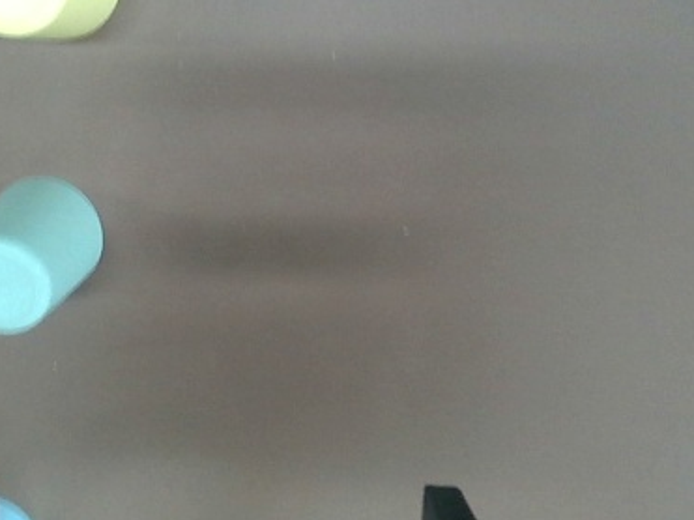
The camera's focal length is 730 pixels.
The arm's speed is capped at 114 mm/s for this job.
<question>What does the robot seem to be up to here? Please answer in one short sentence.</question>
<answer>It may be getting ready to handle some colourful cup-like objects, though nothing is being gripped in view.</answer>
<question>Which one is more distant from the lens: the surface at (287, 513) or the surface at (425, 184)?</question>
<answer>surface at (287, 513)</answer>
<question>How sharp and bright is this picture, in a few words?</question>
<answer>Slightly soft and rather dim</answer>
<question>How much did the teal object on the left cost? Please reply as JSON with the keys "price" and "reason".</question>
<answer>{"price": null, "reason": "The photo doesn't show what it cost."}</answer>
<question>What's the depth to the mint cup @ (23, 255)? In inches, please. Just the number.</question>
<answer>14.3</answer>
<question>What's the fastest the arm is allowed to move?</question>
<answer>114 mm/s</answer>
